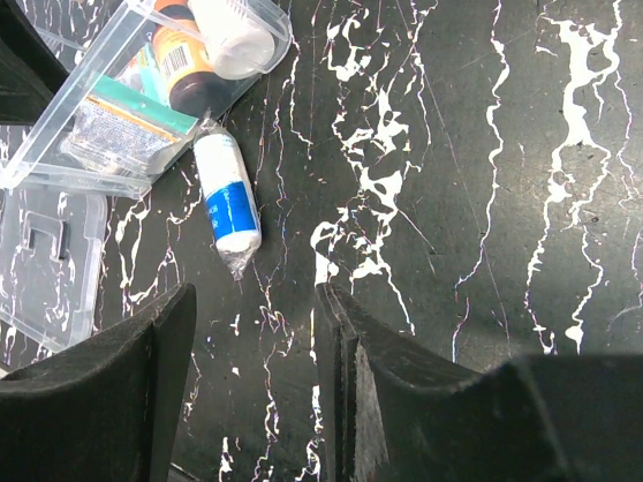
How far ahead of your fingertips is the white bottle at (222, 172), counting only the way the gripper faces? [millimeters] 155mm
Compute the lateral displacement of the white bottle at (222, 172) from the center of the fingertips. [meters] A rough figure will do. left 0.03m
